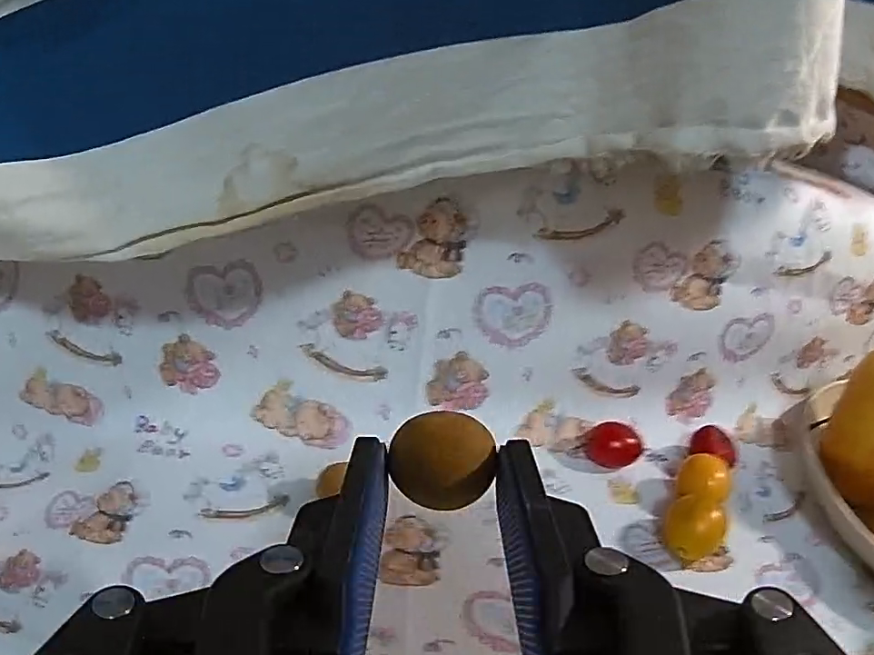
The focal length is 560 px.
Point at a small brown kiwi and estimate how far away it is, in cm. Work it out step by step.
Pixel: (440, 456)
Opposite edges: (442, 411), (442, 510)
Size in pixels = 510 - 411 = 99 px
Real size ≈ 2.2 cm
Distance = focal length × real size / size in pixels = 560 × 2.2 / 99 = 12.4 cm
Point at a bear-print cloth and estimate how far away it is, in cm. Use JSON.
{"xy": [137, 423], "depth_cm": 25.5}
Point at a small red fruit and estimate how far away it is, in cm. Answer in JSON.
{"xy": [611, 443], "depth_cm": 25.7}
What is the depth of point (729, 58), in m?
0.13
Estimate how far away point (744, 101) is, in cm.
13.1
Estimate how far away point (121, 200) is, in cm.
16.7
